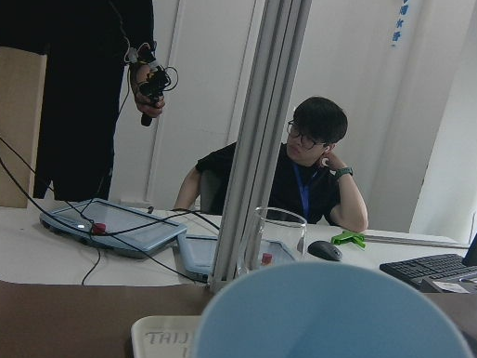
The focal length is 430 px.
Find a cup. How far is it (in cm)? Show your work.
Location: (274, 241)
Edge pixels: (242, 240), (304, 242)
Size in pixels = √((304 − 242)² + (242 − 240)²) = 62 px
Physical size ≈ 7.0 cm
Depth = focal length × physical size / size in pixels = 430 × 7.0 / 62 = 48.5 cm
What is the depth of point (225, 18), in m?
2.413
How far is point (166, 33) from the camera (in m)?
2.286
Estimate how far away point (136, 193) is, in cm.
249.7
